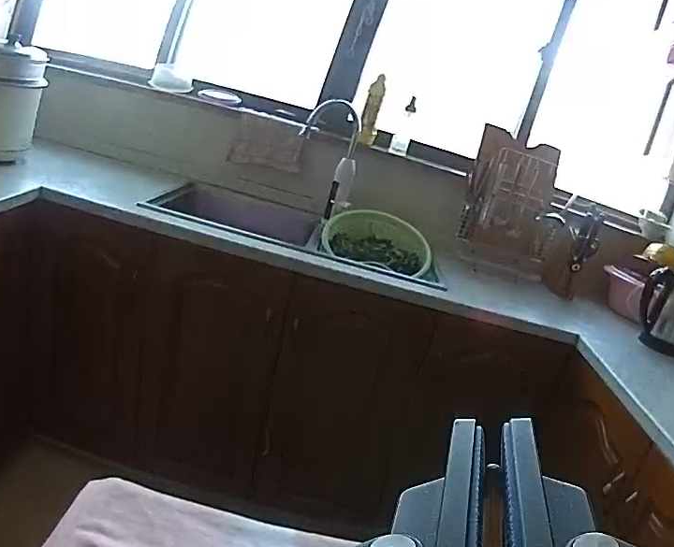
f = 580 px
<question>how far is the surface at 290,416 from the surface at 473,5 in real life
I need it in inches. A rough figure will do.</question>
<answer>about 60 in</answer>
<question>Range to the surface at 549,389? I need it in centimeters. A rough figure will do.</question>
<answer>about 119 cm</answer>
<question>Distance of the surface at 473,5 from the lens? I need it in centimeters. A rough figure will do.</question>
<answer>about 191 cm</answer>
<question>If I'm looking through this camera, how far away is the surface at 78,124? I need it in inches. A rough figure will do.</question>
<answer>about 72 in</answer>
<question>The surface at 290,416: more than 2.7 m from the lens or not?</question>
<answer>no</answer>
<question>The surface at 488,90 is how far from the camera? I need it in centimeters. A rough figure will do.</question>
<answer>about 199 cm</answer>
